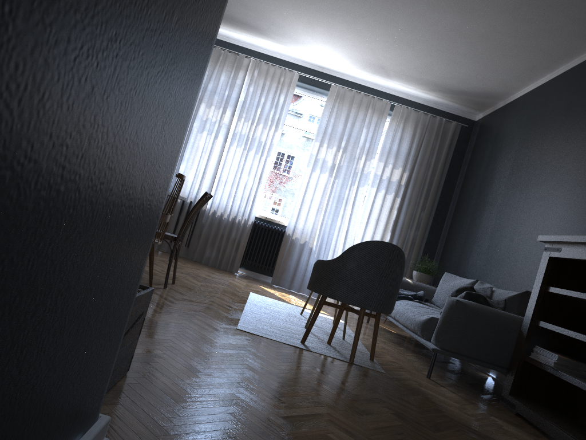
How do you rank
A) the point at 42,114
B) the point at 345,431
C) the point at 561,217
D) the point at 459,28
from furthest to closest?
1. the point at 459,28
2. the point at 561,217
3. the point at 345,431
4. the point at 42,114

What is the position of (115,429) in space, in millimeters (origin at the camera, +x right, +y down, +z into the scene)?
(-493, 558, 1409)

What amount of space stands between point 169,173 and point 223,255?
5477 mm

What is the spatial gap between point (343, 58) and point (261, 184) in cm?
190

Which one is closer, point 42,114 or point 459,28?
point 42,114

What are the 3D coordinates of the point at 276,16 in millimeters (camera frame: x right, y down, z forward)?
(-190, -2386, 5723)

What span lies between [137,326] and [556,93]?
184 inches

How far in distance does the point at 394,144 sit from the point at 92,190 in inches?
246

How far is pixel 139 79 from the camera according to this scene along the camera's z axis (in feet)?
2.75

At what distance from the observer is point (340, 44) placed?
5950 mm

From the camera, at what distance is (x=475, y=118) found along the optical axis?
6970 mm

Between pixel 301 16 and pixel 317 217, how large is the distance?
2.45 meters

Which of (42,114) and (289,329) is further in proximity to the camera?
(289,329)

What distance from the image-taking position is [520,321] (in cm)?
353

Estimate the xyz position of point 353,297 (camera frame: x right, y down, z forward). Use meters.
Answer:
(0.39, 0.44, 3.26)

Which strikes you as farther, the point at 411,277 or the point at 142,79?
the point at 411,277

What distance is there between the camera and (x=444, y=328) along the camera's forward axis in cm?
352

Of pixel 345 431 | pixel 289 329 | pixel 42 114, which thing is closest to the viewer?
pixel 42 114

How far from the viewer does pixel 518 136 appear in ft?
17.9

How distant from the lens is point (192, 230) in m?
6.67

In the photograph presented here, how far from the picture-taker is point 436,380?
356cm

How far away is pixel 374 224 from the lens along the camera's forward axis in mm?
6741

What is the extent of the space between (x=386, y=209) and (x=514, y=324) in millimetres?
3356
